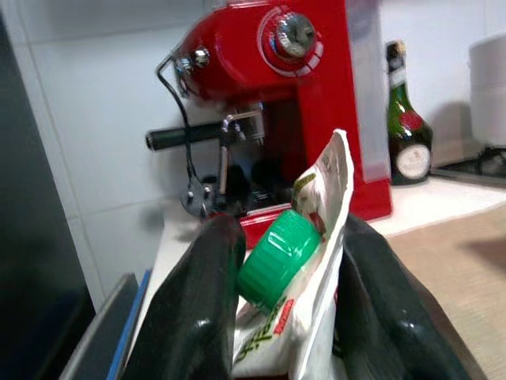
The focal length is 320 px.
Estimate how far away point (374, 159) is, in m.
0.40
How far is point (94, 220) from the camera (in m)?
0.53
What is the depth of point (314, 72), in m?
0.36
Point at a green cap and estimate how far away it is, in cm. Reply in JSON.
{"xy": [290, 241], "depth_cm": 7.9}
